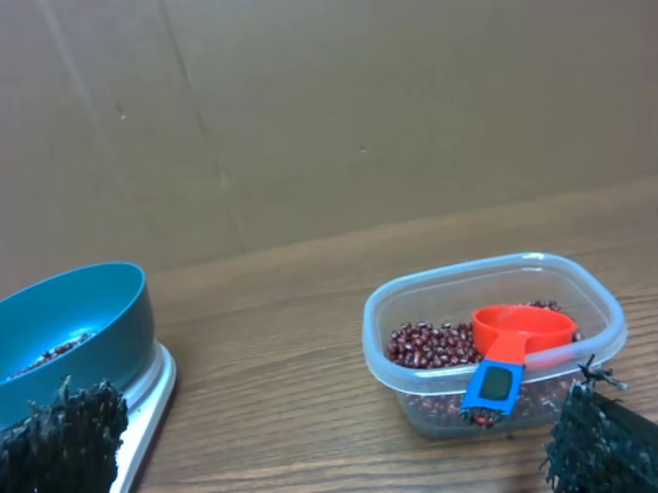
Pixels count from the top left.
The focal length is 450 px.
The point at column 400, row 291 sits 34.1 centimetres from the camera.
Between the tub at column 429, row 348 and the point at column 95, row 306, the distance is 32.5 centimetres.
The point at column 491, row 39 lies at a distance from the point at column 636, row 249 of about 28.8 centimetres.
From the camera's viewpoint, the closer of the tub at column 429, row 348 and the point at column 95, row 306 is the tub at column 429, row 348.
